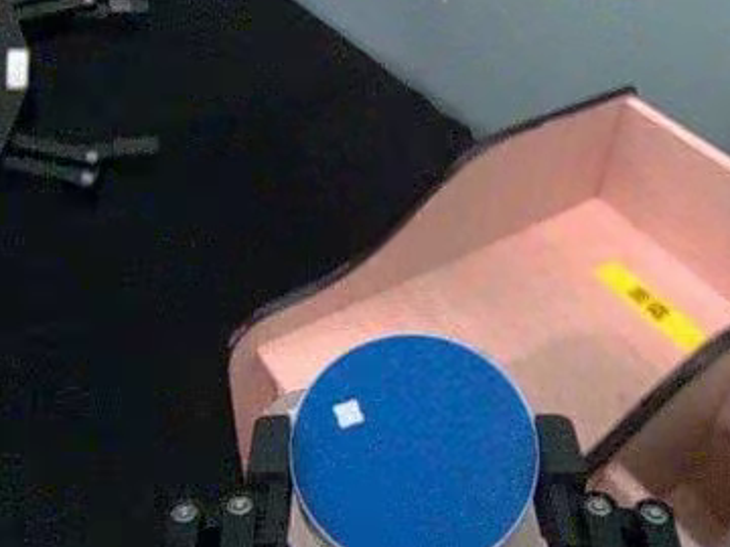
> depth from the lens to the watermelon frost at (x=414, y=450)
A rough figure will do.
15 centimeters
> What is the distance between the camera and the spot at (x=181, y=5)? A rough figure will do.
66 centimeters
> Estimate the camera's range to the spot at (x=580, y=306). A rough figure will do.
31 centimeters
